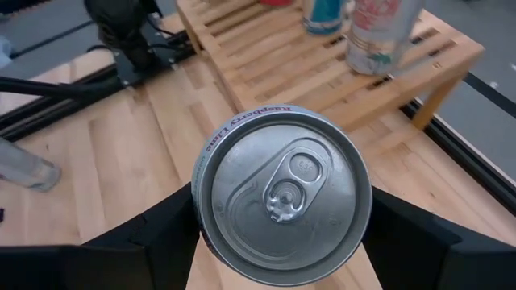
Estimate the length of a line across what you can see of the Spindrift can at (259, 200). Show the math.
True size ≈ 5.9 cm
Opposite edges: (198, 217), (367, 173)
Size in the image = √((367 − 198)² + (217 − 173)²) = 175 px
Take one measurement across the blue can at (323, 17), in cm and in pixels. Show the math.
True size ≈ 4.6 cm
Opposite edges: (303, 17), (343, 17)
Size in the image = 343 − 303 = 40 px
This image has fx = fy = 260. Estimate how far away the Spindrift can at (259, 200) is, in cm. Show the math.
Distance from the camera = focal length × true size / size in the image = 260 × 5.9 / 175 = 8.8 cm
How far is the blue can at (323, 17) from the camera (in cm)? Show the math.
Distance from the camera = focal length × true size / size in the image = 260 × 4.6 / 40 = 29.9 cm
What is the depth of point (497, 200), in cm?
36.0
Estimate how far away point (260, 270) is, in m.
0.087
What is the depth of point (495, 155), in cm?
119.0
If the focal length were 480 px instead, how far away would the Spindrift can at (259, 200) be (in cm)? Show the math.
Distance from the camera = focal length × true size / size in the image = 480 × 5.9 / 175 = 16.2 cm
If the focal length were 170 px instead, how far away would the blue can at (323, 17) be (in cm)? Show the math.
Distance from the camera = focal length × true size / size in the image = 170 × 4.6 / 40 = 19.5 cm
